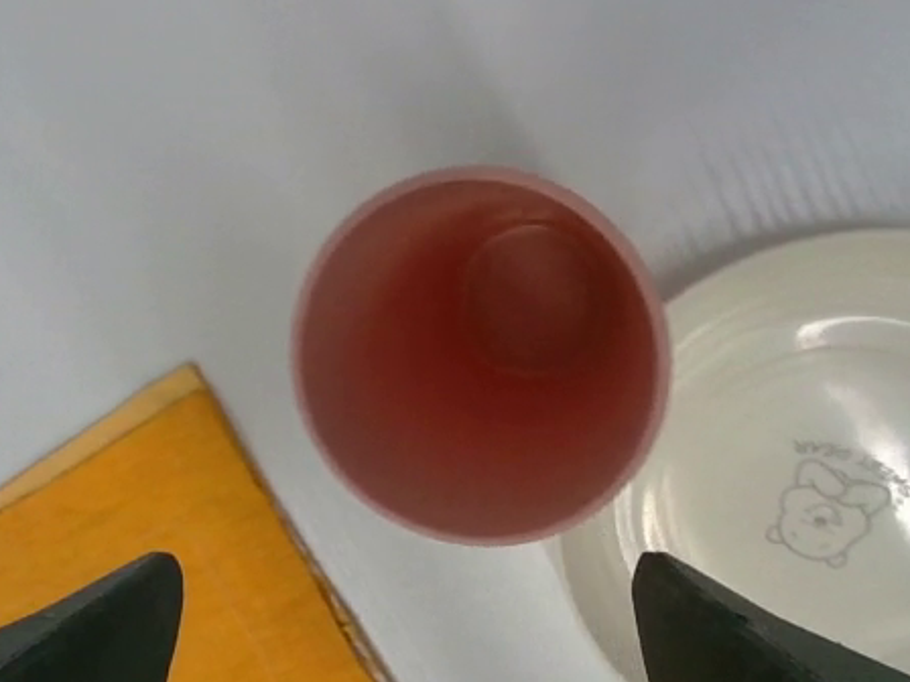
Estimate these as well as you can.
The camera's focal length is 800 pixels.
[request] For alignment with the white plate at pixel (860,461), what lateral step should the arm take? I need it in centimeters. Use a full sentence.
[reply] In the left-right direction, the white plate at pixel (860,461) is displaced from the claw by 16.0 cm right.
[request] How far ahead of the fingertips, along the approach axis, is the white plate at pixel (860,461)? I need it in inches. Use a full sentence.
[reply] Looking down the gripper's axis, the fingertips are behind the white plate at pixel (860,461) by 3.9 in.
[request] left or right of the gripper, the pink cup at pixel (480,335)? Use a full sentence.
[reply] With the gripper as reference, the pink cup at pixel (480,335) sits to the right.
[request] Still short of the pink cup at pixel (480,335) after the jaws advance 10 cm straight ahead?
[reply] yep
